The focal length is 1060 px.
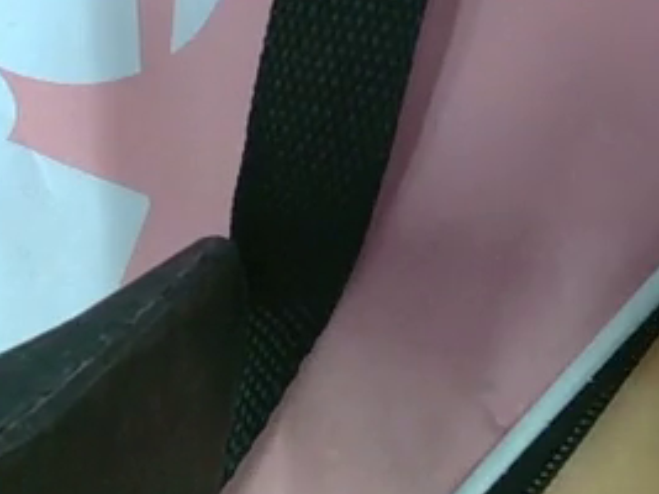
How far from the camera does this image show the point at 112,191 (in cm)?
17.9

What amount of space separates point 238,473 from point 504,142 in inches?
2.74

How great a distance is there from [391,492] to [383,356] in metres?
0.02

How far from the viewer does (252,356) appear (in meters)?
0.16

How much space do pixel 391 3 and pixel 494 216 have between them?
3.3 centimetres

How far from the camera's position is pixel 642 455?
6.21 inches

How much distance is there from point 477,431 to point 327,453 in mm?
25

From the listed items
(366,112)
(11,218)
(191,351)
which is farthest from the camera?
(11,218)

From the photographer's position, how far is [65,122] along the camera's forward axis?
0.592 ft

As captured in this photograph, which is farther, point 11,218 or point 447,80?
point 11,218

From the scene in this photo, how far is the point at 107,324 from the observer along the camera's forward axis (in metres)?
0.12

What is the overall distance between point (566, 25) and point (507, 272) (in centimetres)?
3.6

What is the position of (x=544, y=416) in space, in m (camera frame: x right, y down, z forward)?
(0.031, 0.024, 0.152)

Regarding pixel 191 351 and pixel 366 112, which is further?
pixel 366 112

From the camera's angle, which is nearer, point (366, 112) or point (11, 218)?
point (366, 112)

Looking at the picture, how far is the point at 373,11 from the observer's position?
0.474 feet

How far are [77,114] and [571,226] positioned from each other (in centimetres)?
8.4

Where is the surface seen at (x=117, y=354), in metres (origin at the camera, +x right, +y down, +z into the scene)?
(-0.019, 0.010, 0.106)

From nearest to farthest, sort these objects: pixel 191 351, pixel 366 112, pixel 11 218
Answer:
pixel 191 351, pixel 366 112, pixel 11 218

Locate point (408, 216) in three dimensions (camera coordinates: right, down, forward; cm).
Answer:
(1.2, -0.5, 15.4)

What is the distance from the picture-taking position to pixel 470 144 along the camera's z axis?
0.484ft

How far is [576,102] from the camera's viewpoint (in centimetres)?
14.0

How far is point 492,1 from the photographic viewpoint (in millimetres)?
141
